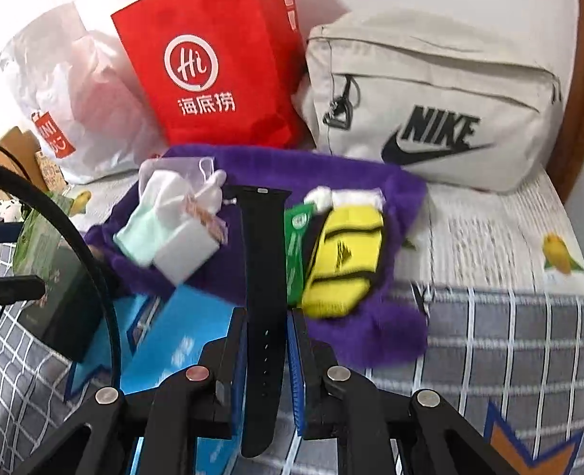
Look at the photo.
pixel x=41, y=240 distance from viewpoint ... 14.7 centimetres.
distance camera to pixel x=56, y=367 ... 22.9 centimetres.
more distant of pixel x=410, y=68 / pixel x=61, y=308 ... Pixel x=410, y=68.
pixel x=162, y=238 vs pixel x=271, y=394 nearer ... Pixel x=271, y=394.
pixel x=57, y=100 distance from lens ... 30.1 centimetres.
